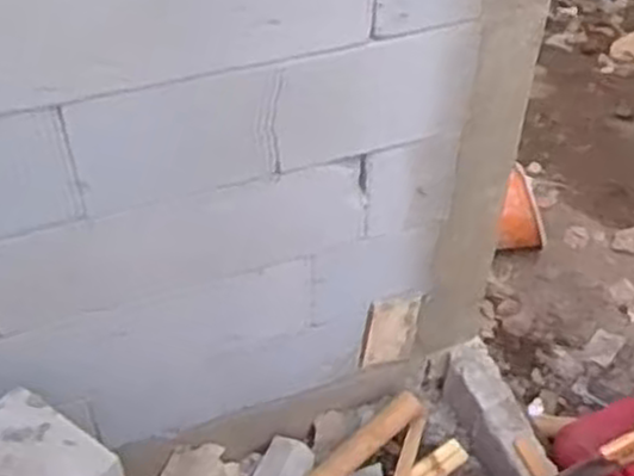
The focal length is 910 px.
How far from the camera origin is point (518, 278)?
2420 mm

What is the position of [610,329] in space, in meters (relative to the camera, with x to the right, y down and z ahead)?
(0.762, 0.238, 2.318)

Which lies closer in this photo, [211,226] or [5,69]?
[5,69]

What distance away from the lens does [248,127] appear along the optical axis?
50.02 inches

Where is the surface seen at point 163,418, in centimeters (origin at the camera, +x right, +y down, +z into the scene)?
(-27.8, 32.7, 165.3)

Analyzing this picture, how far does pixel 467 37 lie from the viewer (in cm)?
129.1

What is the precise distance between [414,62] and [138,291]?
542 mm

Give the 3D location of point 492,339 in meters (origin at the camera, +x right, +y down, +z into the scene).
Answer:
(0.437, 0.252, 2.232)

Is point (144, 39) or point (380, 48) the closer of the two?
point (144, 39)

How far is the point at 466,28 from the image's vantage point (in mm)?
1280

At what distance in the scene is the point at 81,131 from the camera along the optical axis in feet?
3.872

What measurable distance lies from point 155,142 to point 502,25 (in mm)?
515

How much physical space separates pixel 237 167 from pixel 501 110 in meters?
0.422

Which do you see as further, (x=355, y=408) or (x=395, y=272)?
(x=355, y=408)

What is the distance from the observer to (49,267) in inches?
51.78

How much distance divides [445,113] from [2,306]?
0.712 meters

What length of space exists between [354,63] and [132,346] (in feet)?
1.930

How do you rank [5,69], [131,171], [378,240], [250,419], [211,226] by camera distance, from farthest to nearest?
[250,419], [378,240], [211,226], [131,171], [5,69]

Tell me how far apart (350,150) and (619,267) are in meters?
1.352

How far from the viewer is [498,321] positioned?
7.471 ft

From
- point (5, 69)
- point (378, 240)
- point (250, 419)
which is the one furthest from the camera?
point (250, 419)

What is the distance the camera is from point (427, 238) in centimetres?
158.0

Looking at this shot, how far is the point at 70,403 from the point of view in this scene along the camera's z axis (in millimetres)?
1493
